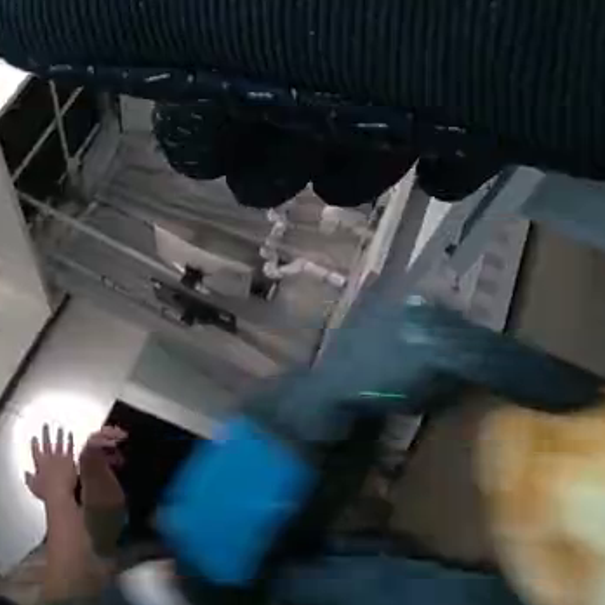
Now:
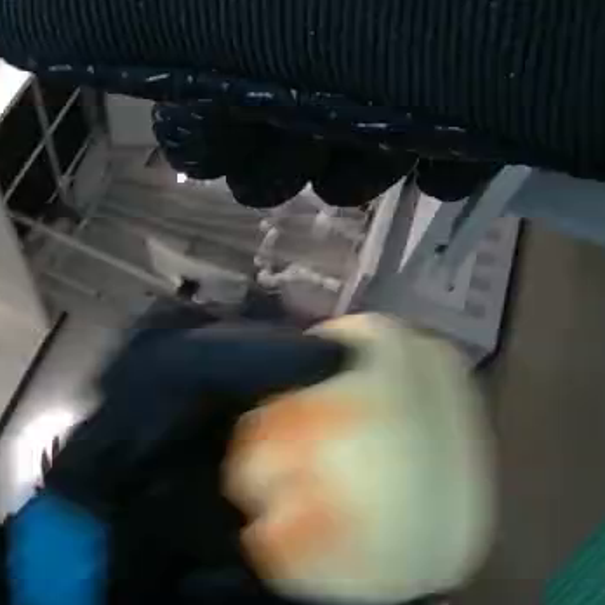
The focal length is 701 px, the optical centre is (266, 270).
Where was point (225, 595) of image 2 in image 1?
moved
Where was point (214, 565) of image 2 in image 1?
moved
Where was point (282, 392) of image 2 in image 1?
moved
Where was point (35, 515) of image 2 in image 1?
moved
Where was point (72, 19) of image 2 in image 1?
on the gripper
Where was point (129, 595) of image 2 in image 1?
moved
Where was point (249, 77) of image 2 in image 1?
on the gripper
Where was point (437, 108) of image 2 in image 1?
on the gripper
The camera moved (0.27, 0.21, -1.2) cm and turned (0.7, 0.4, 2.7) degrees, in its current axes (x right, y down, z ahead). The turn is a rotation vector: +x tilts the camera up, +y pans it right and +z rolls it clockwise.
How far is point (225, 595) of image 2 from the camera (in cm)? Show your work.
In image 1: it moved, so can't triangulate
Depth by eye ~ 16.5 cm
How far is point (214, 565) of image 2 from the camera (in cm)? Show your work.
In image 1: it moved, so can't triangulate
Depth by eye ~ 16.6 cm
